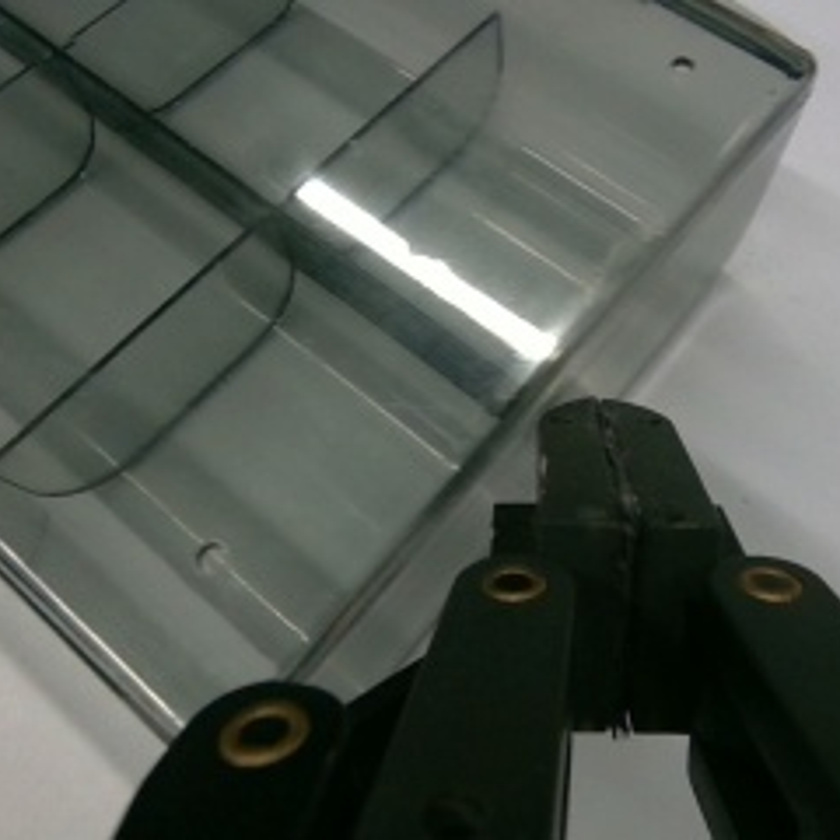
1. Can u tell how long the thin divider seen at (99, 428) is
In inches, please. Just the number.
2.6
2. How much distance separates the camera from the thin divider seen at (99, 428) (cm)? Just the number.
14.6
